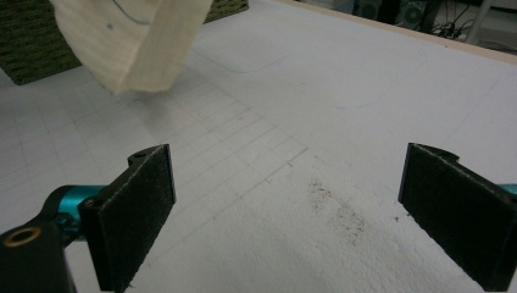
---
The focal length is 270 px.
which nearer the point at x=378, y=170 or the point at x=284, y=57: the point at x=378, y=170
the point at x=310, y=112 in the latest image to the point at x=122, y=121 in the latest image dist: 18.9 centimetres
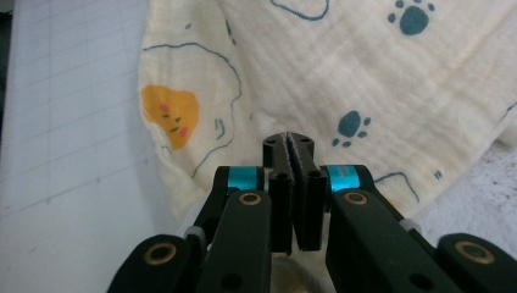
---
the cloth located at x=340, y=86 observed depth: 11.8 centimetres
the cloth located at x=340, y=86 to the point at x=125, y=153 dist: 10.5 centimetres
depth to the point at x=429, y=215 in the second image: 9.9 centimetres
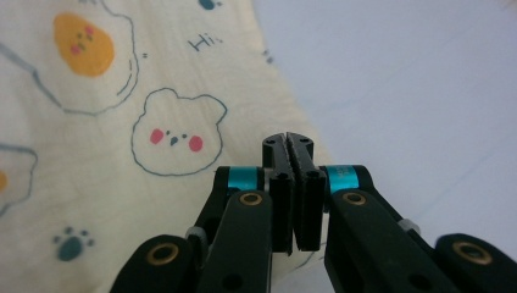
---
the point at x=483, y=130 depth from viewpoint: 16.6 centimetres
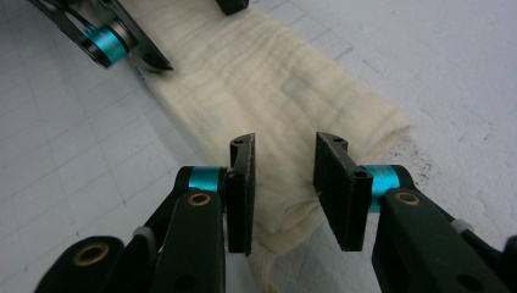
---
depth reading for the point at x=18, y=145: 14.6 centimetres
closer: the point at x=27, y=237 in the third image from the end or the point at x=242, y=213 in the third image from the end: the point at x=242, y=213 in the third image from the end
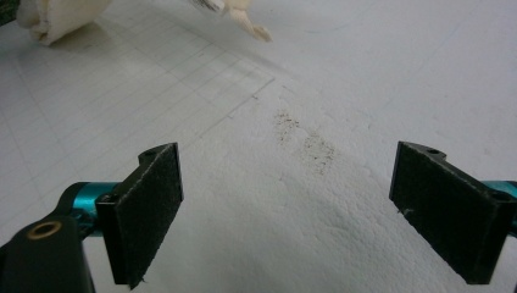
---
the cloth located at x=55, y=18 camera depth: 24.2 centimetres
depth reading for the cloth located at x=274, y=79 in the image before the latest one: 13.0 centimetres
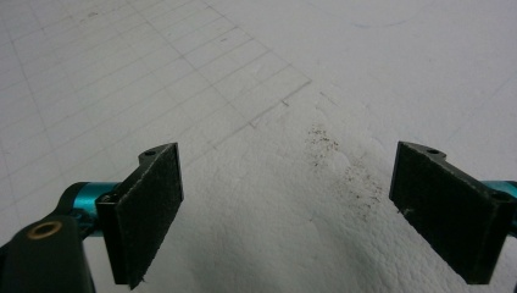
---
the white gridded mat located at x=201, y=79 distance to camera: 17.0 centimetres
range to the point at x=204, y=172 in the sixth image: 13.2 centimetres
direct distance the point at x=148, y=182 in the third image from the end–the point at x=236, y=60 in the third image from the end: 7.8 centimetres
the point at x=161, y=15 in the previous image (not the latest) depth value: 28.2 centimetres
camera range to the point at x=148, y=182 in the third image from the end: 12.5 centimetres
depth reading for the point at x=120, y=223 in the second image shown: 11.2 centimetres
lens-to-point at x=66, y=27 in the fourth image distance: 11.4 centimetres
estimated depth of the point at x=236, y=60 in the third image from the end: 14.4 centimetres
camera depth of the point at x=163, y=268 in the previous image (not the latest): 12.7 centimetres
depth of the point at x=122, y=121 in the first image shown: 26.9 centimetres
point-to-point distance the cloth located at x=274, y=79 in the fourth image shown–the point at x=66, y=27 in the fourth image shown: 9.5 centimetres
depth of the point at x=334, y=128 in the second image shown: 10.7 centimetres
